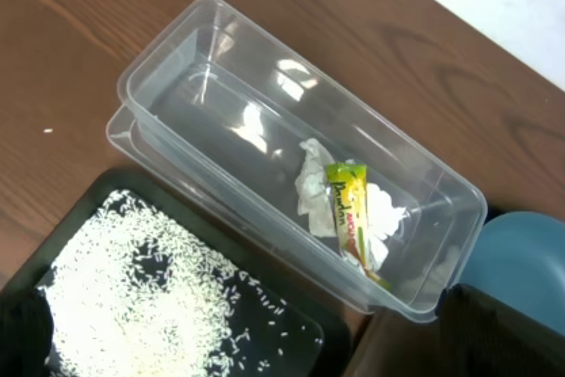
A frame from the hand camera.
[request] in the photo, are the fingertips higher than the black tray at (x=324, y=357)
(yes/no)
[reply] yes
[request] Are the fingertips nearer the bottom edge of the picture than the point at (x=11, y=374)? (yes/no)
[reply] no
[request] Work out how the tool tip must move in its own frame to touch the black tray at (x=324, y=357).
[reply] right by 7.8 cm, down by 28.0 cm and forward by 21.5 cm
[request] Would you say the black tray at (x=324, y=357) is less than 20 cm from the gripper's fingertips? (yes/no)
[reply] no
